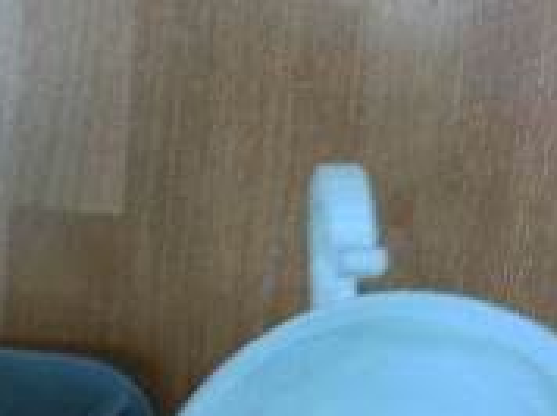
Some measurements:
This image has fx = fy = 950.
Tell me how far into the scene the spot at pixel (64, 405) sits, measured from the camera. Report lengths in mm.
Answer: 237
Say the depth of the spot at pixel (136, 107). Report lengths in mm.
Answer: 238
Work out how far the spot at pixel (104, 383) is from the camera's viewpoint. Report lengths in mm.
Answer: 236
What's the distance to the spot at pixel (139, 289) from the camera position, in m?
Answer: 0.245
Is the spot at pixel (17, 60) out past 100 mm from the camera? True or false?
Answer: true
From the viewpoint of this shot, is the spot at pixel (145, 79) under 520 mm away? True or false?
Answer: true
